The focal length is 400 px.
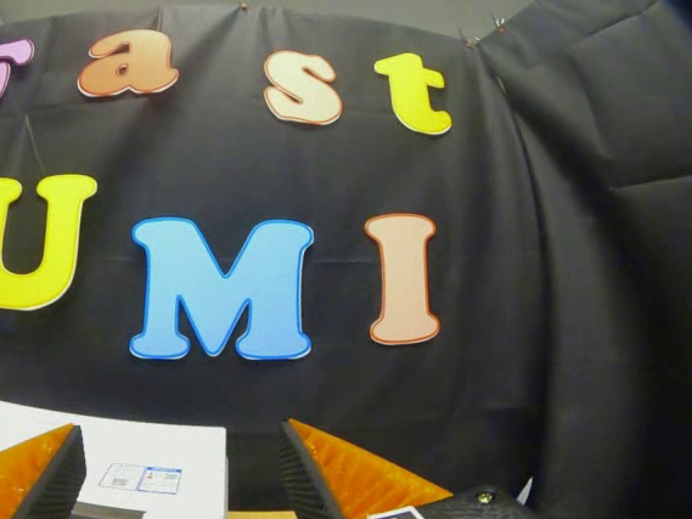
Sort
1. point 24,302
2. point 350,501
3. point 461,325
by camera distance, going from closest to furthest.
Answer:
point 350,501 < point 24,302 < point 461,325

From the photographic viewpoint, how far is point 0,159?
523 millimetres

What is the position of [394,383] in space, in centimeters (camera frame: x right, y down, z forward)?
(11.8, 28.0, 77.0)

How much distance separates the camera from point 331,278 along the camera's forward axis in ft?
2.47

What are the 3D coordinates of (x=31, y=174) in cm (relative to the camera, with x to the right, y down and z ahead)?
(-58.9, -20.2, 54.9)

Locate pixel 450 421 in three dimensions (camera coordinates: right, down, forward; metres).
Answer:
(0.274, 0.394, 0.800)

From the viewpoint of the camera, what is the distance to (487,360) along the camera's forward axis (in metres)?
0.81

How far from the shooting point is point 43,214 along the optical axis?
1.825 ft

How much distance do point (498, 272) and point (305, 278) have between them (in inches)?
17.31

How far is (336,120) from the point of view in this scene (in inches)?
31.74

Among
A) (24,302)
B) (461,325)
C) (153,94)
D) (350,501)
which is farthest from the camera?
(461,325)

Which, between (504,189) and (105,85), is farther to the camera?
(504,189)

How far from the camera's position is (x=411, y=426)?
77.2 centimetres

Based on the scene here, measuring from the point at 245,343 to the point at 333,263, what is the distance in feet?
0.79

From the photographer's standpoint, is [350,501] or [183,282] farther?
[183,282]

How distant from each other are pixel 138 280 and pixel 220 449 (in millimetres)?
381

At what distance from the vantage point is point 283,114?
76.7 centimetres

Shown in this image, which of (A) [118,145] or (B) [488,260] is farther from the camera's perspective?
(B) [488,260]

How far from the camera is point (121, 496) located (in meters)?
0.27

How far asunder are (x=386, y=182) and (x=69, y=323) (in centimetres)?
71.5

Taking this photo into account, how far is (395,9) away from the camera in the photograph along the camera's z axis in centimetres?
183.9

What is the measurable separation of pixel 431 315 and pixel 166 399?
56.5 centimetres

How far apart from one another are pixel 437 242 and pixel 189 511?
2.357 feet
